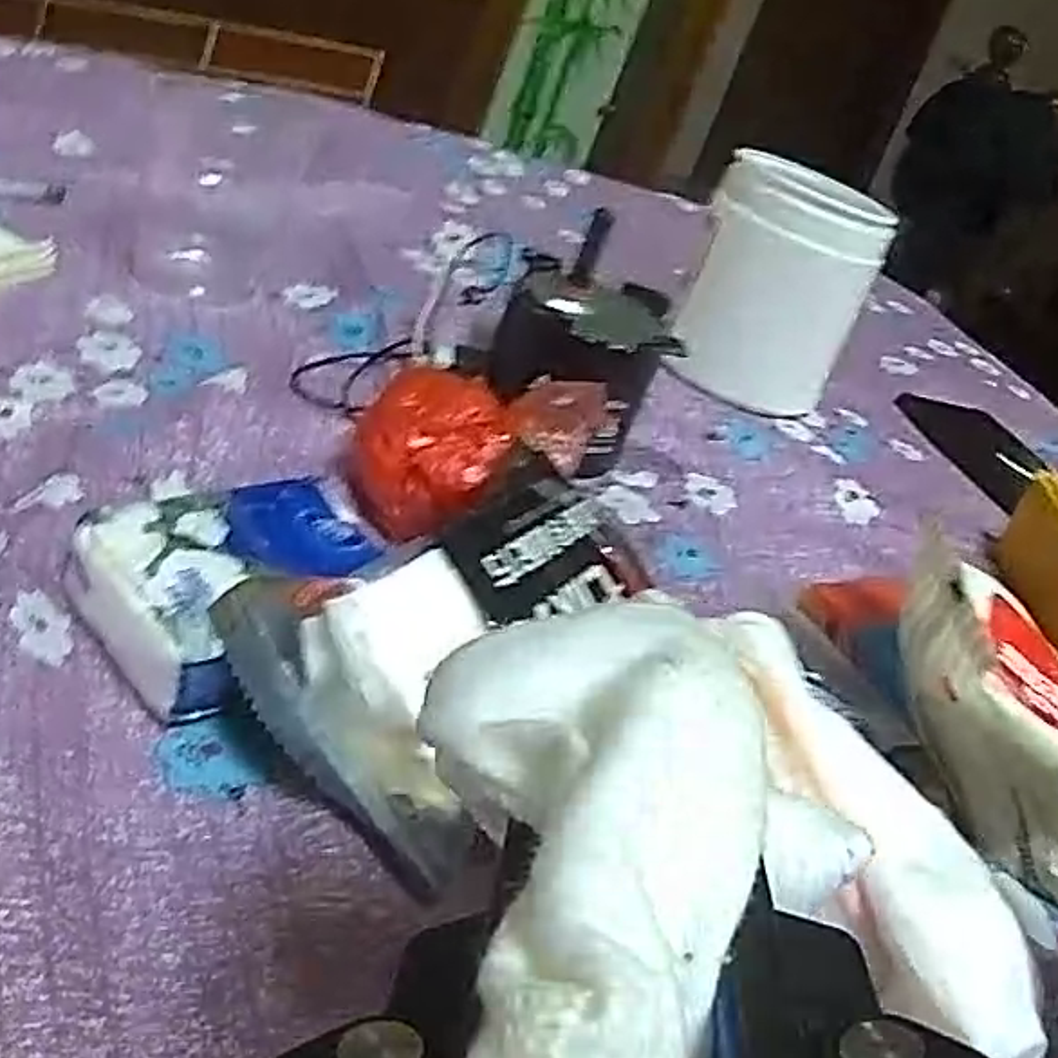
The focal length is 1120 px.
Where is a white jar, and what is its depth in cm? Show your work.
Pixel: (786, 284)
Endpoints: (700, 255), (853, 325)
Size in the image = √((853 − 700)² + (325 − 255)²) = 168 px
Real size ≈ 7.7 cm
Distance from the camera = focal length × real size ÷ size in the image = 1120 × 7.7 ÷ 168 = 51.3 cm
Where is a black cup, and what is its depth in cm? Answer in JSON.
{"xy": [584, 347], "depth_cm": 36.3}
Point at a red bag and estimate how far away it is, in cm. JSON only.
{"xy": [430, 446], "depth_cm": 30.7}
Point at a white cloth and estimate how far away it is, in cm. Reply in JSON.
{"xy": [629, 807], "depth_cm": 9.6}
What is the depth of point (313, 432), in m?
0.341
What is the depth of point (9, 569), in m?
0.234
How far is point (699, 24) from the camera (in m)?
1.319
